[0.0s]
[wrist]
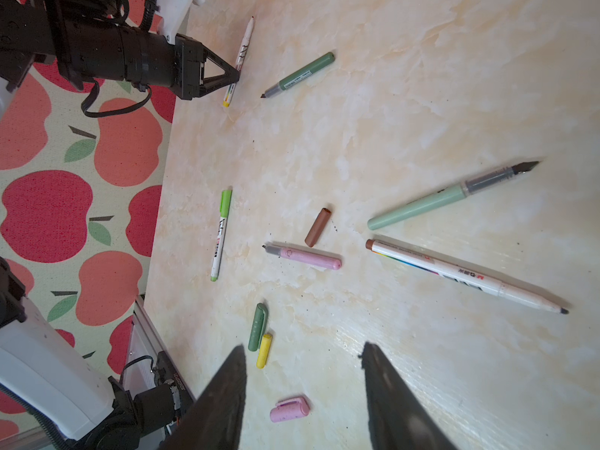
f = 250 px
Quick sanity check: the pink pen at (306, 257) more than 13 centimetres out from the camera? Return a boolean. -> True
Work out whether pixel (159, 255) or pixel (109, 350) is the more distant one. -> Pixel (109, 350).
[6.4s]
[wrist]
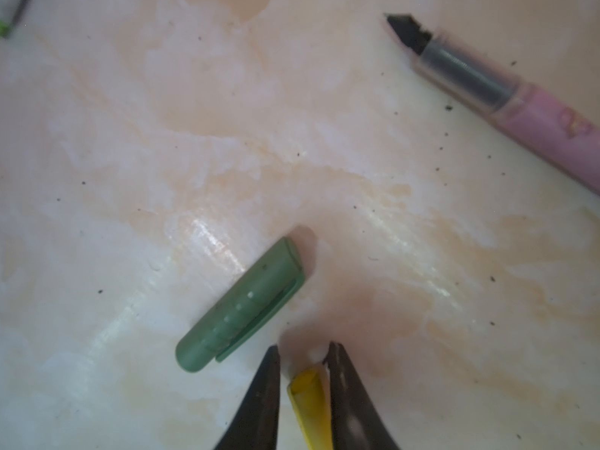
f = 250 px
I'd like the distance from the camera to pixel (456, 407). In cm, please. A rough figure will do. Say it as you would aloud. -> Ten centimetres.
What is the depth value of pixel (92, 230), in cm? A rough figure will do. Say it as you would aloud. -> Ten centimetres.
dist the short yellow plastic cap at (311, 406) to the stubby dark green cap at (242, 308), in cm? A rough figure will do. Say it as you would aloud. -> Four centimetres.
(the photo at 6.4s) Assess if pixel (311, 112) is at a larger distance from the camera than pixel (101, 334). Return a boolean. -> False
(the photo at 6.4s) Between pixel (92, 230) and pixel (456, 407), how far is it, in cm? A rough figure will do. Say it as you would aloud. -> Fifteen centimetres.
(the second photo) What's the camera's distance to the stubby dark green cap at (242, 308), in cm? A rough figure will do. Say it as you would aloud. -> Nine centimetres.
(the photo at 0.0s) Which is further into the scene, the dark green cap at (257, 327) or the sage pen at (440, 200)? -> The dark green cap.
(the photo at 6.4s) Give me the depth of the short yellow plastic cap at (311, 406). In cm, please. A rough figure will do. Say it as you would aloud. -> Nine centimetres.
